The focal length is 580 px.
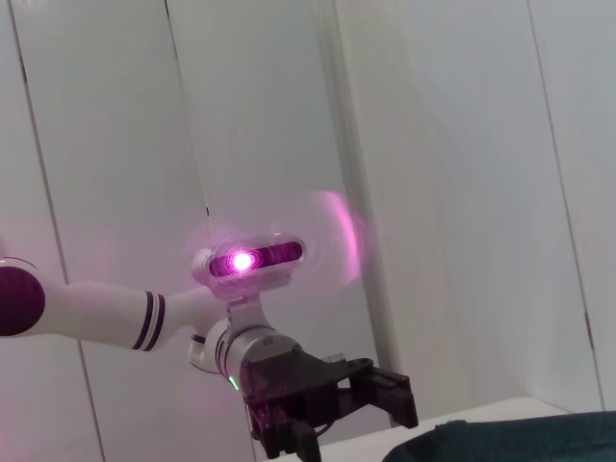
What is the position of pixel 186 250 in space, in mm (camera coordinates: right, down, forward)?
(-291, 40, 1320)

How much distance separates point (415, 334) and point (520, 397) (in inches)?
12.99

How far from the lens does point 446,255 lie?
0.990 meters

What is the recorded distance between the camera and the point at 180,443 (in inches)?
53.05

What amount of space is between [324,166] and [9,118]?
688 millimetres

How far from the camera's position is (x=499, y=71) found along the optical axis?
29.62 inches

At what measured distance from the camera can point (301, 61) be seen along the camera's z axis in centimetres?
131.4

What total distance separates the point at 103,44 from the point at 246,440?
94.6 cm

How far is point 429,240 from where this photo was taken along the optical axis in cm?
104.0

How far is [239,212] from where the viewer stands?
1.324 metres

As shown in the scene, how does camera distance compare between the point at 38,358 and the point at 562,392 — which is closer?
the point at 562,392

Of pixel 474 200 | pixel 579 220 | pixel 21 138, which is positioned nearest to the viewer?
pixel 579 220

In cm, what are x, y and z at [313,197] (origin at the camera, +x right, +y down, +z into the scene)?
(-0.3, -8.0, 133.0)

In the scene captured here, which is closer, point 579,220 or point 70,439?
point 579,220

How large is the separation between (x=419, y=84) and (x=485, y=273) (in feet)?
1.086

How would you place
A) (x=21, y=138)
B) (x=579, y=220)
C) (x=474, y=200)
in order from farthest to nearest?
(x=21, y=138), (x=474, y=200), (x=579, y=220)

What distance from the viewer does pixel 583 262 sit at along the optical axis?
67.0cm

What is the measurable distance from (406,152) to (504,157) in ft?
0.989

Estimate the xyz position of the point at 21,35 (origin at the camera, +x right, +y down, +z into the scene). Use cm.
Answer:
(-63.1, -42.6, 126.6)

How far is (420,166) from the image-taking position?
102.2 cm

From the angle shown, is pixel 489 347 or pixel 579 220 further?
pixel 489 347

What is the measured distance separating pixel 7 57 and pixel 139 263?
52.1 cm

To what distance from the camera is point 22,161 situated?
126.8 cm
